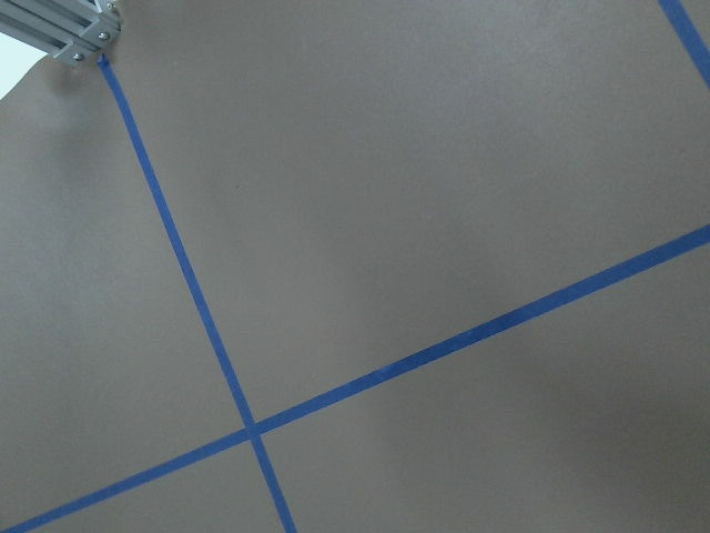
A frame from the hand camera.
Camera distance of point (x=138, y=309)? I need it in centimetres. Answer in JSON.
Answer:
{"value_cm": 45.8}
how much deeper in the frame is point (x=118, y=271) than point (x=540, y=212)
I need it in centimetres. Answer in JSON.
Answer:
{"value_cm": 12.1}
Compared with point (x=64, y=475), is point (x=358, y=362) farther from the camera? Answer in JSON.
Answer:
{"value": false}
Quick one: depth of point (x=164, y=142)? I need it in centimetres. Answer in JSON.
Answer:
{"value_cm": 44.9}
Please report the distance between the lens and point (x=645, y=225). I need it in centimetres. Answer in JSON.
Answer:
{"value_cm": 32.3}
